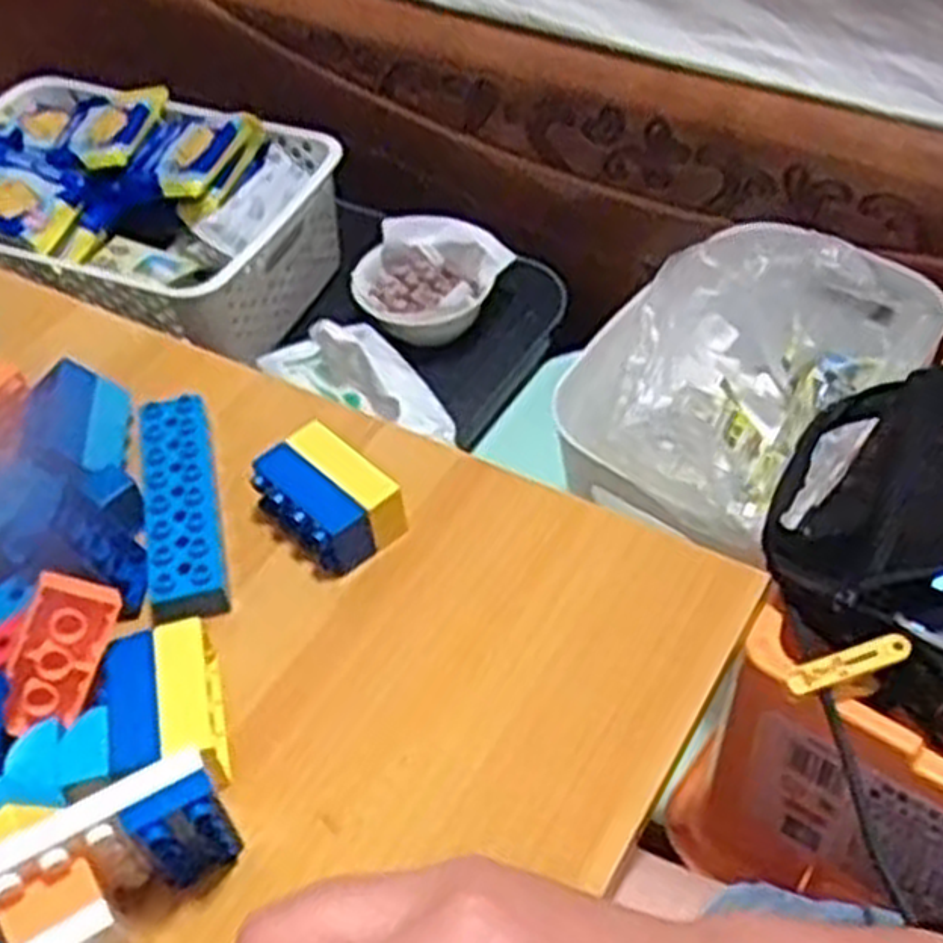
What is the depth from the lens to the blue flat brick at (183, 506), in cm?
56.5
